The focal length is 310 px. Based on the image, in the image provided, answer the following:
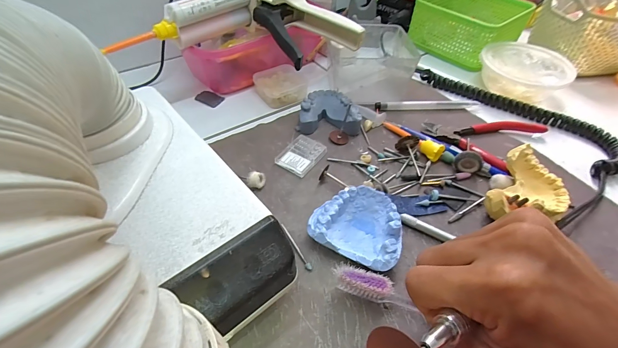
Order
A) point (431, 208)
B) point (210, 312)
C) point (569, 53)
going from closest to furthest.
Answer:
point (210, 312) → point (431, 208) → point (569, 53)

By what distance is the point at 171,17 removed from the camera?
301 millimetres

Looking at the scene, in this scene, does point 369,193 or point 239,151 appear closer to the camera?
point 369,193

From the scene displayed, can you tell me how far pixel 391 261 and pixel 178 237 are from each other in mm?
140

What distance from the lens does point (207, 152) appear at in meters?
0.22

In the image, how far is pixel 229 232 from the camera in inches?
6.94

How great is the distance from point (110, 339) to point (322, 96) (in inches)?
12.60

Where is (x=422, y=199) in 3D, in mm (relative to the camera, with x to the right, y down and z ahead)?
(103, 23, 281)

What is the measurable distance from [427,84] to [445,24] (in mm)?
105

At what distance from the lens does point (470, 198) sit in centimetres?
28.3

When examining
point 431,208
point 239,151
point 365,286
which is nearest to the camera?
point 365,286

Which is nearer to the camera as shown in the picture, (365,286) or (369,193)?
(365,286)

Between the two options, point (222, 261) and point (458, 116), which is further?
point (458, 116)

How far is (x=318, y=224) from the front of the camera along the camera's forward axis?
23.6cm

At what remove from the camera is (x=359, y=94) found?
0.39m

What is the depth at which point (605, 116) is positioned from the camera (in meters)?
0.41

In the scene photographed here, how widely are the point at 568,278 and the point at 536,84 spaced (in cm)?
30.2

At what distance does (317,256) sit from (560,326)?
0.15 m

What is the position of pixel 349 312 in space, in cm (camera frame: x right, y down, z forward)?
(2.8, 9.5, 21.5)

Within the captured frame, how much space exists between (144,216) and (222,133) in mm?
168

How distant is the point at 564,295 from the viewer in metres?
0.13

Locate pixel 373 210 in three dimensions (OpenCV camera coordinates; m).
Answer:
(0.052, 0.029, 0.250)

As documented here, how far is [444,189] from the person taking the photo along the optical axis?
0.29 meters
